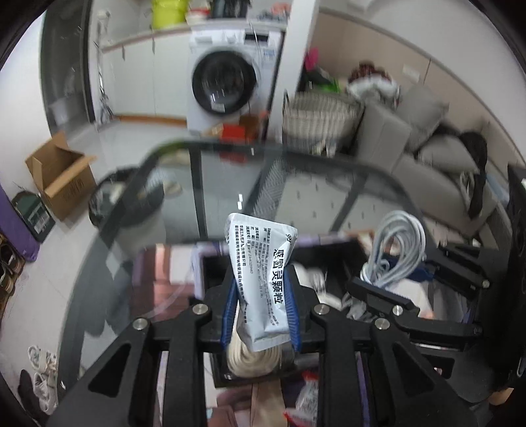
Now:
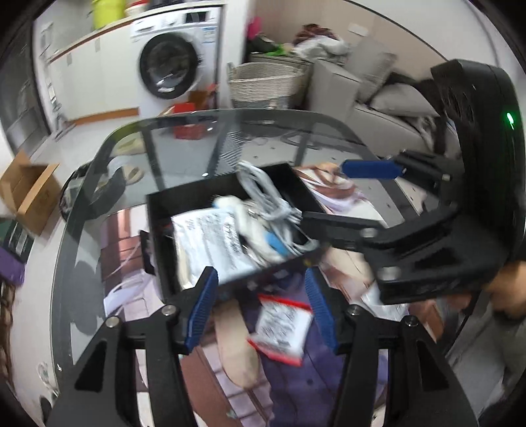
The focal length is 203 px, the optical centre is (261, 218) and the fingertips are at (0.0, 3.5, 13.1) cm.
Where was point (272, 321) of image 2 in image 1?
[312, 400]
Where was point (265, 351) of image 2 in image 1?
[298, 423]
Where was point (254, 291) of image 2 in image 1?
[300, 368]
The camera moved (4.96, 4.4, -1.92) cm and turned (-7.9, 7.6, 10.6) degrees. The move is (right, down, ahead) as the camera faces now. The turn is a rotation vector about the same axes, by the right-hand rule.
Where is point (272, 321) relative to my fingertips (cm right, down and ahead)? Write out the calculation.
In image 1: (312, 400)
Lens distortion: too large to triangulate
Estimated depth ~ 17.8 cm
Right of the camera ~ 1.0 cm
Down from the camera ~ 10.0 cm
From the fingertips = (right, down, depth) - fingertips = (1.0, 10.0, 17.8) - (0.0, 3.5, 13.1) = (1.0, 6.5, 4.7) cm
Would closing now pinch that exact spot? no
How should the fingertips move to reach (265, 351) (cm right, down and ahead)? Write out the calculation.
In image 1: (298, 423)
Lens distortion: too large to triangulate
Estimated depth ~ 16.8 cm
Right of the camera ~ 0.4 cm
Down from the camera ~ 13.1 cm
From the fingertips = (right, down, depth) - fingertips = (0.4, 13.1, 16.8) - (0.0, 3.5, 13.1) = (0.4, 9.6, 3.7) cm
Would closing now pinch that exact spot? no
